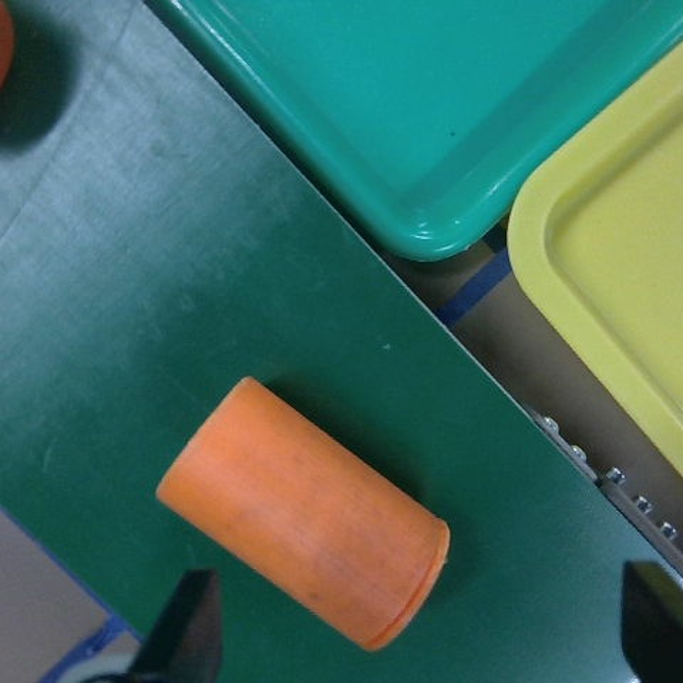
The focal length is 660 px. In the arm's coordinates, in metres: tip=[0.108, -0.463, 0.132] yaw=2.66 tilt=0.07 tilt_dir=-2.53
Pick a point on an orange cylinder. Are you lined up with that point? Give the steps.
Orange cylinder: pixel (261, 480)
Where the gripper would land: (404, 536)
Gap right in the picture ≈ -0.041 m
Gap up in the picture ≈ 0.018 m
Picture right, in the arm's axes = (cos(yaw), sin(yaw)) = (cos(2.66), sin(2.66)) = (-0.886, 0.463)
Picture up, in the arm's axes = (-sin(yaw), cos(yaw)) = (-0.463, -0.886)
Move = gap right × picture right + gap up × picture up = -0.041 × (-0.886, 0.463) + 0.018 × (-0.463, -0.886) = (0.028, -0.035) m
Goal = tip + move = (0.108, -0.463) + (0.028, -0.035) = (0.136, -0.498) m
Distance to move = √(0.028² + (-0.035)²) = 0.045 m
Lined up (within 0.02 m)? 0.045 ≥ 0.02, so no
